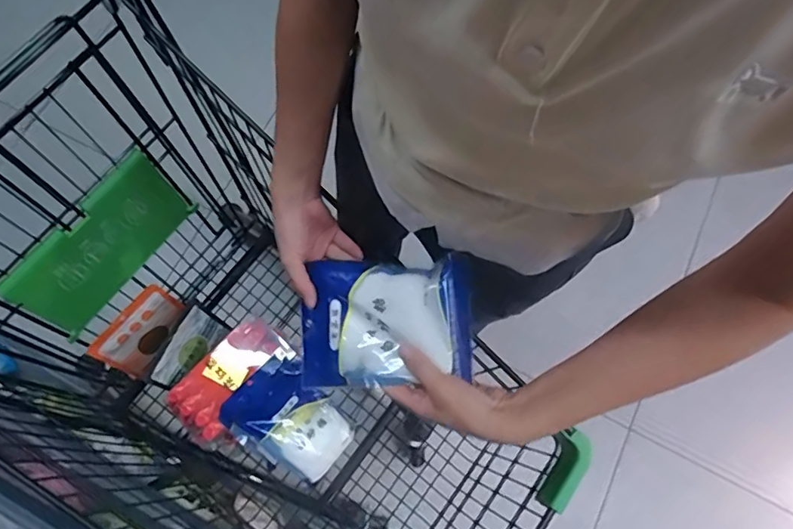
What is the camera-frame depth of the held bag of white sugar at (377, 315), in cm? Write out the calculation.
Edge pixels: (301, 322), (470, 322)
Real span across the view ≈ 16.8 cm
Apparent span = 470 − 301 = 169 px
Focal length ≈ 530 px
Depth = focal length × real span ÷ apparent span = 530 × 16.8 ÷ 169 = 52.7 cm
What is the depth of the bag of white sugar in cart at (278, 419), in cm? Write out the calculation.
Edge pixels: (246, 378), (328, 470)
Real span across the view ≈ 18.8 cm
Apparent span = √((328 − 246)² + (470 − 378)²) = 123 px
Depth = focal length × real span ÷ apparent span = 530 × 18.8 ÷ 123 = 81.0 cm
